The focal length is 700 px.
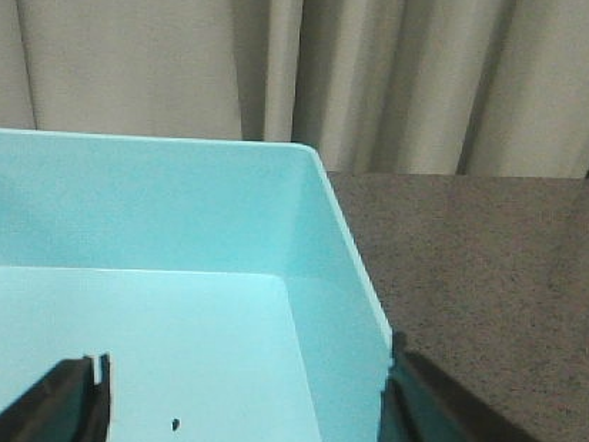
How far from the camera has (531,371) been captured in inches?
17.85

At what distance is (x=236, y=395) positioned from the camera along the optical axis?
39.2 cm

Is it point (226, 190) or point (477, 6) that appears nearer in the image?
point (226, 190)

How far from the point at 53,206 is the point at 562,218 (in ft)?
1.451

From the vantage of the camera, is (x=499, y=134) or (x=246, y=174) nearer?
(x=246, y=174)

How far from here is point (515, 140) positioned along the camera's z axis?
718 millimetres

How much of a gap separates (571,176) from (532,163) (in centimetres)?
4.4

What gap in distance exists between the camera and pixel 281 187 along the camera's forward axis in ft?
1.536

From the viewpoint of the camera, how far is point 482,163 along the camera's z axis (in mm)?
746

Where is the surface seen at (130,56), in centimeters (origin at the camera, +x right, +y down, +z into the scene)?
(-14.1, -14.2, 59.8)

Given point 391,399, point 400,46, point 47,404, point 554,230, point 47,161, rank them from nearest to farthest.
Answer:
point 47,404 < point 391,399 < point 47,161 < point 554,230 < point 400,46

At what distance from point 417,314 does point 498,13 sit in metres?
0.322

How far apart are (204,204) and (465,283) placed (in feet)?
0.685

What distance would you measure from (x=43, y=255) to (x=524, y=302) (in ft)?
1.128

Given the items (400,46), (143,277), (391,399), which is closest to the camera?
(391,399)

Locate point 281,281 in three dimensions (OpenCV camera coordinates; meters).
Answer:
(-0.009, 0.043, 0.498)

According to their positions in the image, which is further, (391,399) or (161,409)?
(161,409)

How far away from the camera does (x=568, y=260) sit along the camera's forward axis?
58.5cm

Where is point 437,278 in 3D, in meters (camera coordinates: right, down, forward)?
(0.107, 0.044, 0.536)

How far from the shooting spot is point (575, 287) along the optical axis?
548 millimetres

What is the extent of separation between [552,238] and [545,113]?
147 mm

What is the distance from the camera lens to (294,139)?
2.309 feet

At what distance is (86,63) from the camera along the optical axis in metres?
0.606
